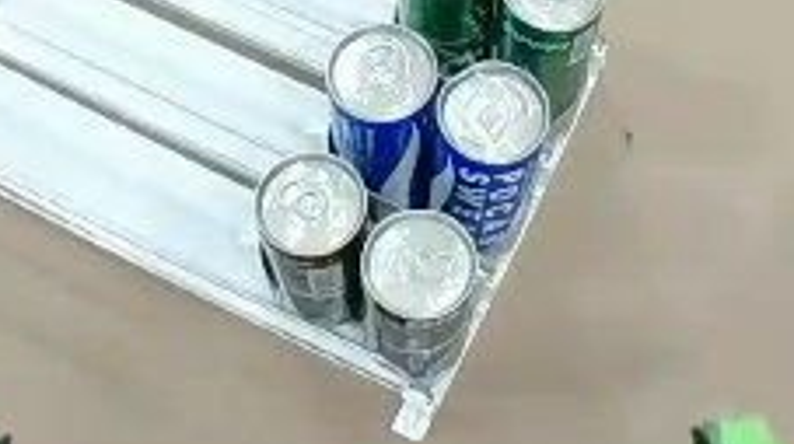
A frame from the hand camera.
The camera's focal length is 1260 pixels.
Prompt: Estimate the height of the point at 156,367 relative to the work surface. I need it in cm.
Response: Its height is 0.0 cm.

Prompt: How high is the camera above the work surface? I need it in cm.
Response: It's 65.6 cm up.

